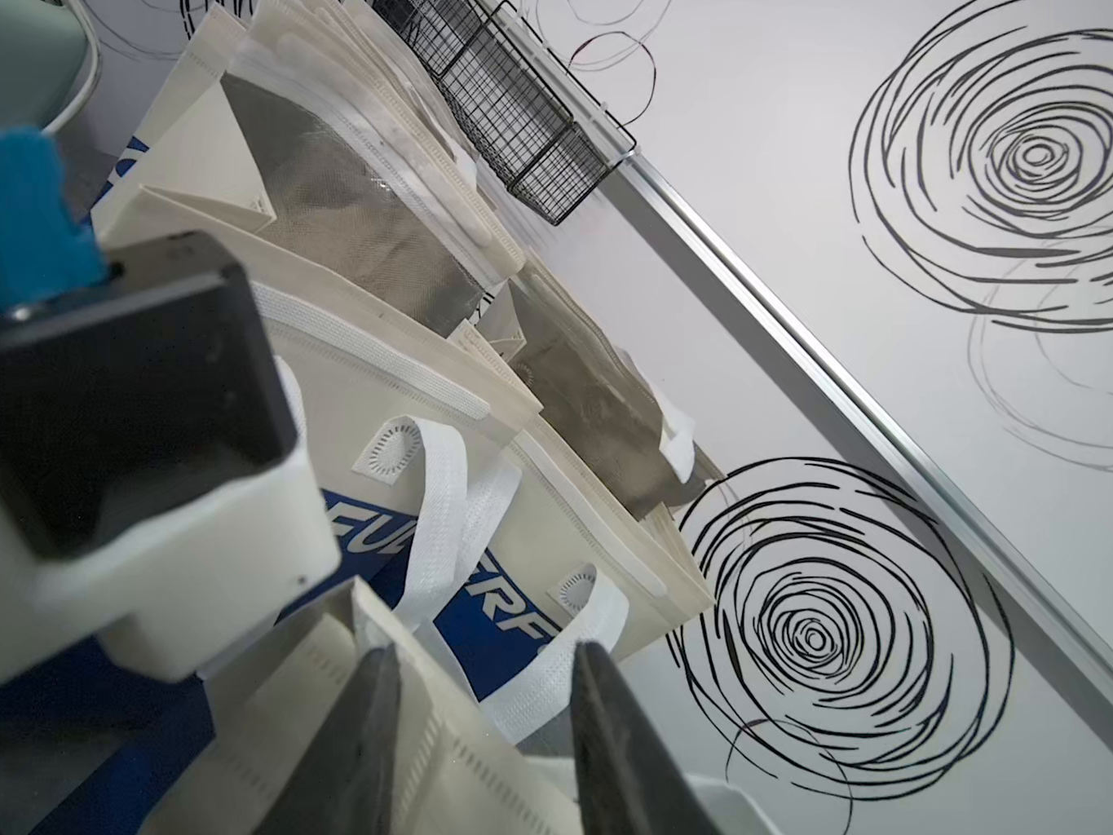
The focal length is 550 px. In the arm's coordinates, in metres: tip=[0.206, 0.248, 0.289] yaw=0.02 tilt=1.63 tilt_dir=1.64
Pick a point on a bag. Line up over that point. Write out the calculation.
Bag: at (624, 428)
Spot straight below the gripper: (413, 735)
Offset right in the image ≈ 0.118 m
Offset up in the image ≈ 0.231 m
Image right, in the arm's axes = (cos(yaw), sin(yaw)) = (cos(0.02), sin(0.02)) = (1.000, 0.020)
Image up, in the arm's axes = (-sin(yaw), cos(yaw)) = (-0.020, 1.000)
Move = offset right × image right + offset up × image up = 0.118 × (1.000, 0.020) + 0.231 × (-0.020, 1.000) = (0.113, 0.233) m
Goal = tip + move = (0.206, 0.248) + (0.113, 0.233) = (0.319, 0.481) m
Distance to move = √(0.113² + 0.233²) = 0.259 m
Lined up before moving (within 0.02 m)? 0.259 ≥ 0.02, so no
